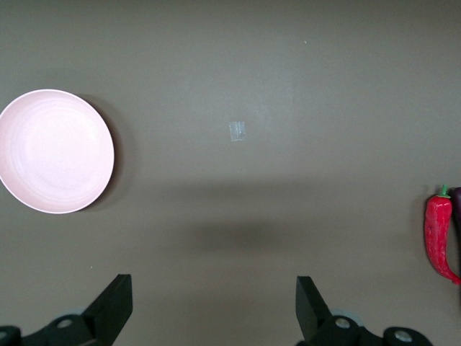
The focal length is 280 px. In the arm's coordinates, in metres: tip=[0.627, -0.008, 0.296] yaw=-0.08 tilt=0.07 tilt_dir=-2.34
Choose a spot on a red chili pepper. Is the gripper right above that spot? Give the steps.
Red chili pepper: pixel (437, 210)
Going straight down, the gripper lands at: (235, 186)
Error right in the picture: about 0.318 m
Error up in the picture: about -0.040 m
Picture right, in the arm's axes = (cos(yaw), sin(yaw)) = (cos(-0.08), sin(-0.08)) = (0.997, -0.080)
Picture up, in the arm's axes = (-sin(yaw), cos(yaw)) = (0.080, 0.997)
Move = error right * picture right + error up * picture up = 0.318 * (0.997, -0.080) + (-0.040) * (0.080, 0.997) = (0.314, -0.065) m
New position = tip + move = (0.627, -0.008) + (0.314, -0.065) = (0.941, -0.073) m
Distance to move = sqrt(0.314^2 + (-0.065)^2) = 0.321 m
Lined up (within 0.02 m)? 0.321 >= 0.02, so no
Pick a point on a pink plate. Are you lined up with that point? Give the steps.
Pink plate: pixel (56, 145)
Going straight down, the gripper lands at: (235, 186)
Error right in the picture: about -0.296 m
Error up in the picture: about 0.076 m
Picture right, in the arm's axes = (cos(yaw), sin(yaw)) = (cos(-0.08), sin(-0.08)) = (0.997, -0.080)
Picture up, in the arm's axes = (-sin(yaw), cos(yaw)) = (0.080, 0.997)
Move = error right * picture right + error up * picture up = -0.296 * (0.997, -0.080) + 0.076 * (0.080, 0.997) = (-0.289, 0.099) m
New position = tip + move = (0.627, -0.008) + (-0.289, 0.099) = (0.338, 0.091) m
Distance to move = sqrt((-0.289)^2 + 0.099^2) = 0.305 m
Lined up (within 0.02 m)? 0.305 >= 0.02, so no
